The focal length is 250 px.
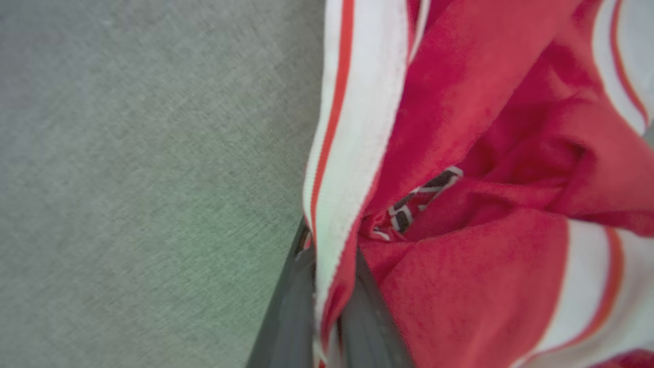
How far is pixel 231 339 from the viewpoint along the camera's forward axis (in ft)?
0.380

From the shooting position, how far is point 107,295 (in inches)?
4.19

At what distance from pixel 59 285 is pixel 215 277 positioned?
0.072 meters

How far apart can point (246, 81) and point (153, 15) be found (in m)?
0.039

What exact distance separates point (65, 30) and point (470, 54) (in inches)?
5.57

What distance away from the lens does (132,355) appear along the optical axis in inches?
4.54

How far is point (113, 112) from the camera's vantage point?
3.55 inches

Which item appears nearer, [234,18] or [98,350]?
[234,18]

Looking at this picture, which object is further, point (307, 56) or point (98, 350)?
point (98, 350)

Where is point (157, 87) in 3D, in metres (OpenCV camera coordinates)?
(-0.061, -0.032, 0.089)

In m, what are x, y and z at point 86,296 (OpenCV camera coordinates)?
(-0.108, 0.054, 0.106)

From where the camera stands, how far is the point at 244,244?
0.104 meters

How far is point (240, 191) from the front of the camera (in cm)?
9.8

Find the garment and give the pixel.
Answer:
(460, 128)

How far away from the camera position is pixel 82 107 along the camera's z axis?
0.293 feet

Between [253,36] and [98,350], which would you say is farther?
[98,350]

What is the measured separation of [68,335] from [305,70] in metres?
0.165

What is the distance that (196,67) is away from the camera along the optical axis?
0.088 metres
